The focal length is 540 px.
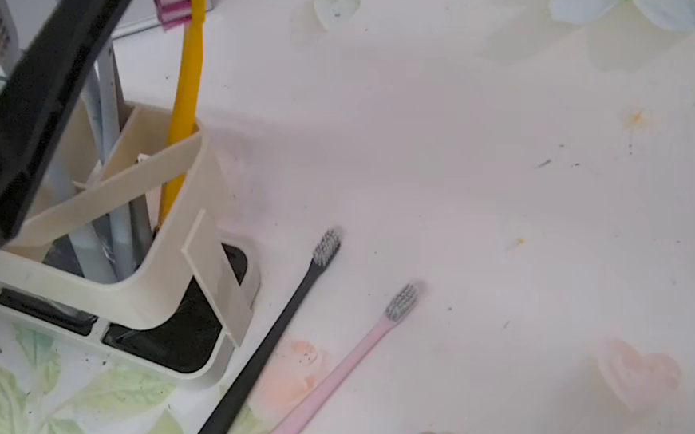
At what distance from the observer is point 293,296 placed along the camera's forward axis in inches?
11.99

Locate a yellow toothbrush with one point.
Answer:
[184, 78]

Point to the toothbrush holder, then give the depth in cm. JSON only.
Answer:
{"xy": [163, 246], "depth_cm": 19.9}

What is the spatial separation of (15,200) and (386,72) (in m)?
0.30

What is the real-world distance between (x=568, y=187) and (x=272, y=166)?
0.18 metres

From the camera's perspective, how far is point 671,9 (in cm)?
40.4

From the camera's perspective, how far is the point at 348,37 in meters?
0.41

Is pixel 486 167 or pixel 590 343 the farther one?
pixel 486 167

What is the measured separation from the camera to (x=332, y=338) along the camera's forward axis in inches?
11.63

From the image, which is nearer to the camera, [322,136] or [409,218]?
[409,218]

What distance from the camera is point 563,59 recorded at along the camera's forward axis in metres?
0.39

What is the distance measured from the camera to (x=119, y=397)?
0.28 m

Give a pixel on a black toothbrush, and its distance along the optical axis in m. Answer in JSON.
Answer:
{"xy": [238, 386], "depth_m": 0.276}

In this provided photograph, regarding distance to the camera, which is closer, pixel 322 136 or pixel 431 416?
pixel 431 416

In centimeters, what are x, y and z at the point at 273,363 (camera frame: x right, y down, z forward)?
(-4.2, 7.7, 28.9)

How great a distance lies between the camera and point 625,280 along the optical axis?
0.31 m

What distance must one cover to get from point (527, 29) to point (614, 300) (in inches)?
7.31

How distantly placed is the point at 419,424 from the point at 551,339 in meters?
0.08

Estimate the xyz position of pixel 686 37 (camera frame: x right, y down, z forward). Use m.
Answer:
(0.207, -0.097, 0.392)

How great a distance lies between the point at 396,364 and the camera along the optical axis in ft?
0.94
